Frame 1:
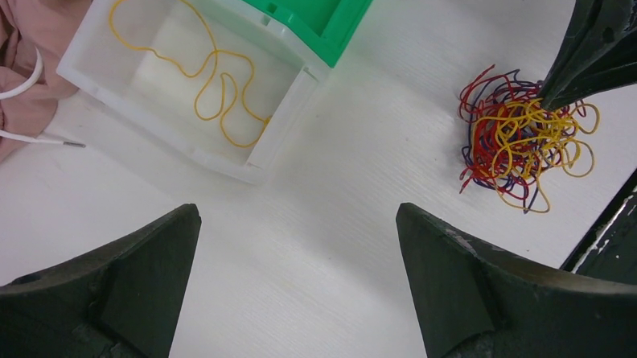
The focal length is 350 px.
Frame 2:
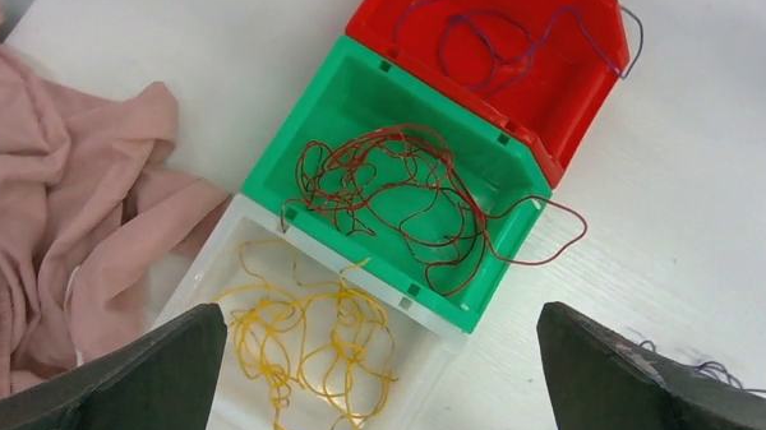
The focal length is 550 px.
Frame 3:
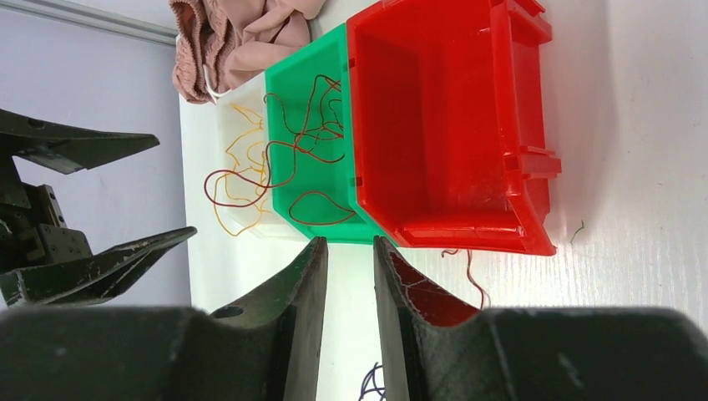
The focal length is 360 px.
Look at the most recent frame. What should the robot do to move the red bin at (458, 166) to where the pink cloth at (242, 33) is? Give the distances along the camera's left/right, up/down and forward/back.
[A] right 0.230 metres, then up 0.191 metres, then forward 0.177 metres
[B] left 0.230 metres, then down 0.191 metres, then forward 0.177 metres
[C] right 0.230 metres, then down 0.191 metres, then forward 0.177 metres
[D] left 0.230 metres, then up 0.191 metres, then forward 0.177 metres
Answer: D
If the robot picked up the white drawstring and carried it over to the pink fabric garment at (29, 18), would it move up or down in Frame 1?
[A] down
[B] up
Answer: B
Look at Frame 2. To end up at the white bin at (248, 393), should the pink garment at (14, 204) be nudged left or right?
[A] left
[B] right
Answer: B
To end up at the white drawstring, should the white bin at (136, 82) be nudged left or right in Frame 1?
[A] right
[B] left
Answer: B
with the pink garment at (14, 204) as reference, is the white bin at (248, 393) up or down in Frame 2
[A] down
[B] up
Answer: A
